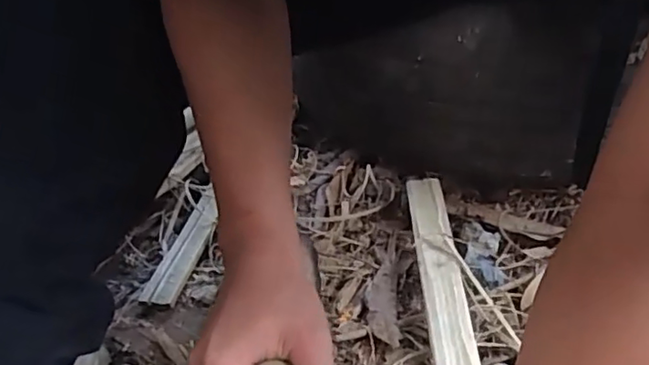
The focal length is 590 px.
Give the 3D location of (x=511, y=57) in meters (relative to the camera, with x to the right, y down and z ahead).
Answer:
(0.164, -0.110, 0.516)

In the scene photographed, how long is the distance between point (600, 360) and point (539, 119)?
33.2 cm

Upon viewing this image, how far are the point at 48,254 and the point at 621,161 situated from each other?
379mm

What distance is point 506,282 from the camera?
0.530m

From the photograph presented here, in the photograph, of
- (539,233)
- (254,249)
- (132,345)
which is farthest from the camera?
(539,233)

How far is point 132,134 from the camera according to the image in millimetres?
487

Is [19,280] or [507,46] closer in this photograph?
[19,280]

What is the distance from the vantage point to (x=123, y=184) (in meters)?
0.475

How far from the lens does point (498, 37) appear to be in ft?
1.701

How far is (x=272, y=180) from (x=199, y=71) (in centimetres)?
8.8

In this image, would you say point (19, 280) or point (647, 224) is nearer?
point (647, 224)

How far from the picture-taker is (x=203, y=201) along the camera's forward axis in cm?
64.5

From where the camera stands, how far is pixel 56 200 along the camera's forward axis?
0.441m

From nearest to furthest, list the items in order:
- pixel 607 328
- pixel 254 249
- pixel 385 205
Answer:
1. pixel 607 328
2. pixel 254 249
3. pixel 385 205

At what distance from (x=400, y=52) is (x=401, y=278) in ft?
0.702

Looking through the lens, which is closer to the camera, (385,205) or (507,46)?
(507,46)

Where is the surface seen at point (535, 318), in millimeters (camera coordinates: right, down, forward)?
(98, 63, 274)

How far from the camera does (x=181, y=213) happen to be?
2.106ft

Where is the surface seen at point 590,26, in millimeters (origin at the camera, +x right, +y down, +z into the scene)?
(210, -123, 467)

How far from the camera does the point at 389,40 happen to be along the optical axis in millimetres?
571

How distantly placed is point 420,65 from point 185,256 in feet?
0.959

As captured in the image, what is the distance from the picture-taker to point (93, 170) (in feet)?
1.520
